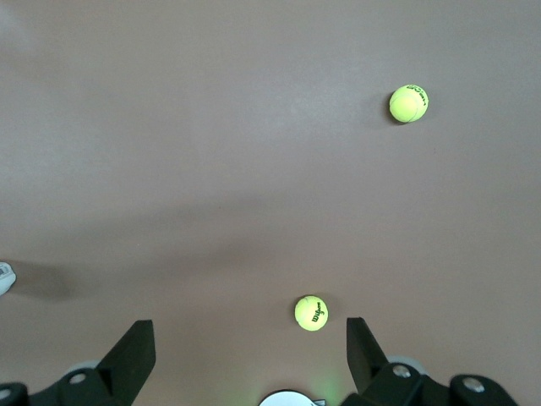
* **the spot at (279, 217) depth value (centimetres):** 67.9
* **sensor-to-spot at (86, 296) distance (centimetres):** 70.7
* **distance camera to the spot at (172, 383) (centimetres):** 74.8
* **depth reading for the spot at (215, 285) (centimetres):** 70.4
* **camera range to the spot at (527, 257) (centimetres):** 69.8
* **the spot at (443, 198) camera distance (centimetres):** 67.3
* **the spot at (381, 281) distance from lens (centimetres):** 70.7
